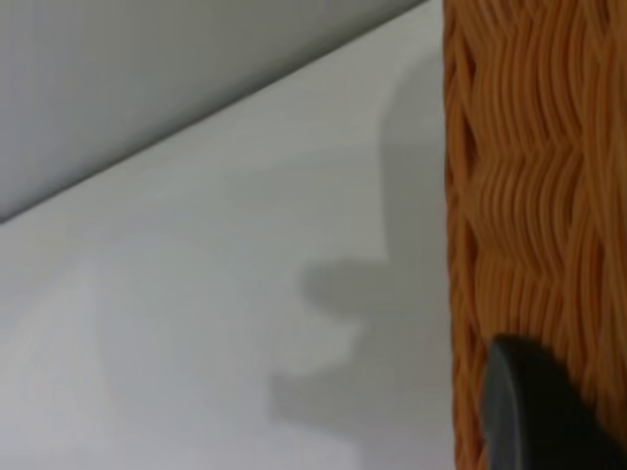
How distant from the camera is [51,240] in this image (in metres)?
0.398

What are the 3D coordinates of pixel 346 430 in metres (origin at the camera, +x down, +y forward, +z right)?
(0.111, 0.355, 0.015)

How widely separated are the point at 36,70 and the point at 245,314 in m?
0.180

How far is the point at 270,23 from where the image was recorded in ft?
1.222

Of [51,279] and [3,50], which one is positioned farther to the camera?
[51,279]

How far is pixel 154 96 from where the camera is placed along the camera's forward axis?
383mm

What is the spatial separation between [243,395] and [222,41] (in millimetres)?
216

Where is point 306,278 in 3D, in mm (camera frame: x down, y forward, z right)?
(23, 372, -9)

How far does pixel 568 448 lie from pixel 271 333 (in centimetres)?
29.2

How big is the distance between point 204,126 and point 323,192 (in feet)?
0.304

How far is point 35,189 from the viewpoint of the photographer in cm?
40.8

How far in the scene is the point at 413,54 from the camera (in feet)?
1.268

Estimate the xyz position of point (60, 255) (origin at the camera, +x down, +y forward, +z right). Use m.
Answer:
(0.008, 0.396, -0.170)

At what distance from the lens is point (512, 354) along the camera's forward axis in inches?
4.54

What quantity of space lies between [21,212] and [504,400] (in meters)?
0.386

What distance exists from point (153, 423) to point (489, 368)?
0.292m

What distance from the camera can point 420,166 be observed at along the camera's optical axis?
0.374 metres

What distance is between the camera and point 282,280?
1.228ft

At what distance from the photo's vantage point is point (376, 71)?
38.8 cm

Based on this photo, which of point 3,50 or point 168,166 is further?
point 168,166
